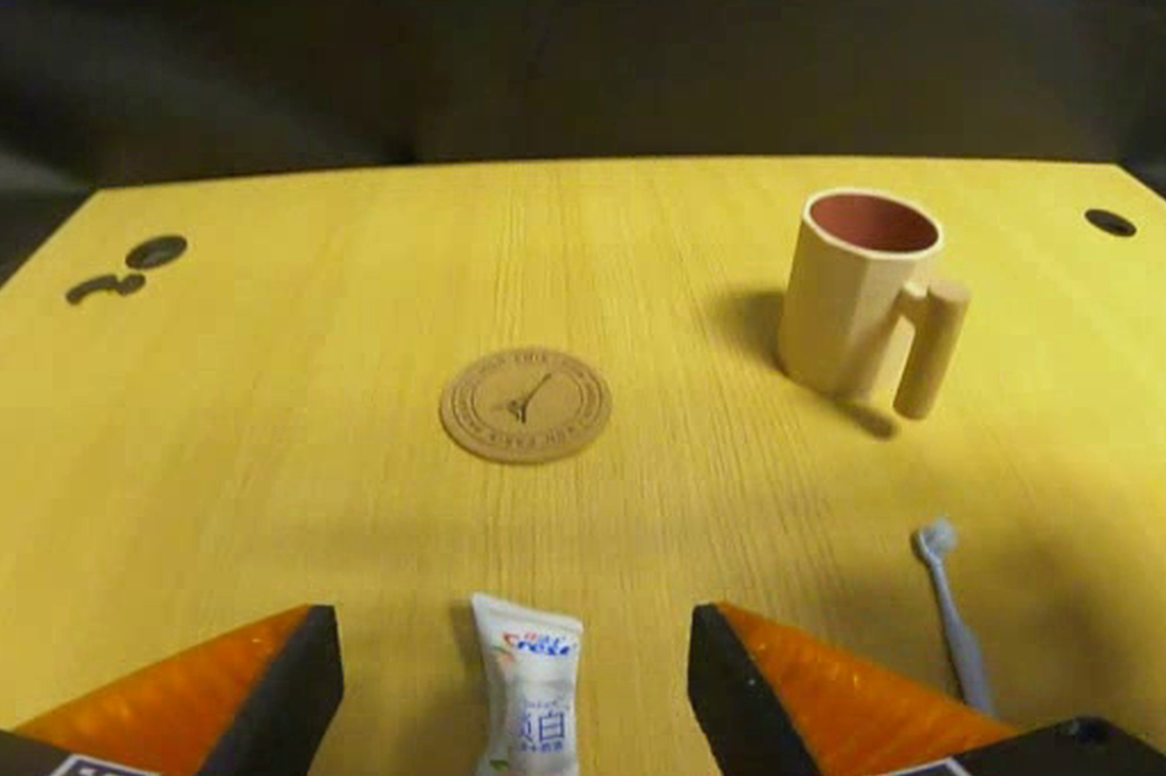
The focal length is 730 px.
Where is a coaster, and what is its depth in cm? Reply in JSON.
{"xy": [527, 403], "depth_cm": 37.8}
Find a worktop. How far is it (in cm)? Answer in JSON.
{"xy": [165, 485], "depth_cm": 33.3}
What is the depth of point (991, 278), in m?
0.458
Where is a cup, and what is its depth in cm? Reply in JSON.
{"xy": [861, 292], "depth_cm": 33.6}
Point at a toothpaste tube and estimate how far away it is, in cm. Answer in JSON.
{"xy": [527, 770], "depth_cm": 19.9}
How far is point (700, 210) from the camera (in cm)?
54.3
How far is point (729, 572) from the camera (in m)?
0.286
